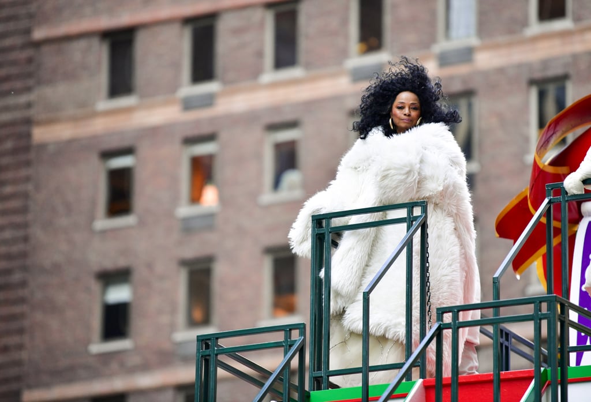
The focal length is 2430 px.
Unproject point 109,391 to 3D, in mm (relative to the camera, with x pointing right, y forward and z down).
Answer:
(-4502, 58696, 4621)

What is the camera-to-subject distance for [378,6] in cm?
5598

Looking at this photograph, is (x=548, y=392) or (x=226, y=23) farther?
(x=226, y=23)

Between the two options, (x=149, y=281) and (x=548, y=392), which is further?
(x=149, y=281)

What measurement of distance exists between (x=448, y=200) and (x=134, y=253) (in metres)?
43.8

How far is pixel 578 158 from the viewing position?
16.8m

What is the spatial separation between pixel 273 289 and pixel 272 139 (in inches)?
145

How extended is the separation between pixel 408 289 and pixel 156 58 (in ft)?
152

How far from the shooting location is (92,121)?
202 feet

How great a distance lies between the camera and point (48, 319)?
199 feet

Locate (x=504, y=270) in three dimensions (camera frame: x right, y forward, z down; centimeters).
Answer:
(120, 1390, 40)

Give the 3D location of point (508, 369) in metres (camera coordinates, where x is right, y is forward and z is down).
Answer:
(1.48, 16.86, 1.17)

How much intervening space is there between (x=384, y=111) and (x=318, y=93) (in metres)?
39.9

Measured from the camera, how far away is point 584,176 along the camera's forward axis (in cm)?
1475

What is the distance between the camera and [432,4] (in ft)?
179

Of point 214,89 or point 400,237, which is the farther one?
point 214,89

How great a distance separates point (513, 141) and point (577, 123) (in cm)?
3537

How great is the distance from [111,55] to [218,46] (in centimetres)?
395

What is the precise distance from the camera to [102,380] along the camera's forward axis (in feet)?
193

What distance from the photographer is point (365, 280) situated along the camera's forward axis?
1530 cm

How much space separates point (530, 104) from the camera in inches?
2053
